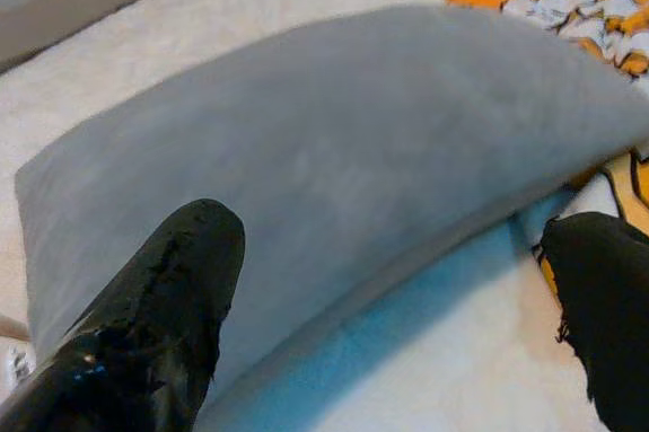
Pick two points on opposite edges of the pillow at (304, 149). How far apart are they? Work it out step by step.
True size ≈ 16.7 cm
Edges: (242, 47), (389, 287)
Size in pixels = √((389 - 242)² + (287 - 47)²) = 281 px
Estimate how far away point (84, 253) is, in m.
0.193
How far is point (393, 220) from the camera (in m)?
0.232
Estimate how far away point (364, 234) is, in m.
0.224
